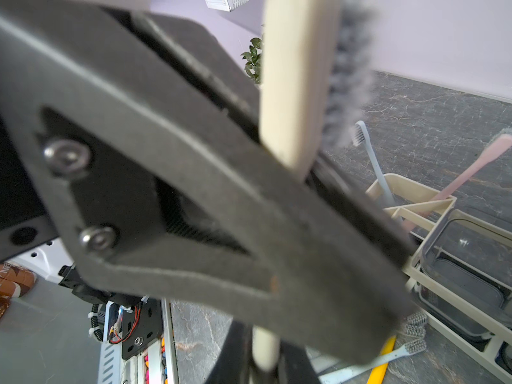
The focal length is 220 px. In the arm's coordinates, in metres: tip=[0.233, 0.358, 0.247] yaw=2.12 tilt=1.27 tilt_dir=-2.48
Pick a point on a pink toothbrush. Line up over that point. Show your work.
Pink toothbrush: pixel (502, 140)
Going straight down, the gripper lands at: (330, 377)
Gap right in the picture ~ 0.176 m
Gap up in the picture ~ 0.109 m
Picture right, in the arm's axes = (cos(yaw), sin(yaw)) = (cos(2.12), sin(2.12)) = (-0.522, 0.853)
Picture up, in the arm's axes = (-sin(yaw), cos(yaw)) = (-0.853, -0.522)
Move = gap right * picture right + gap up * picture up = 0.176 * (-0.522, 0.853) + 0.109 * (-0.853, -0.522) = (-0.185, 0.093) m
Goal = tip + move = (0.233, 0.358) + (-0.185, 0.093) = (0.048, 0.451) m
Length of the move = sqrt((-0.185)**2 + 0.093**2) = 0.207 m
Lined up before moving (within 0.02 m)? 0.207 >= 0.02, so no
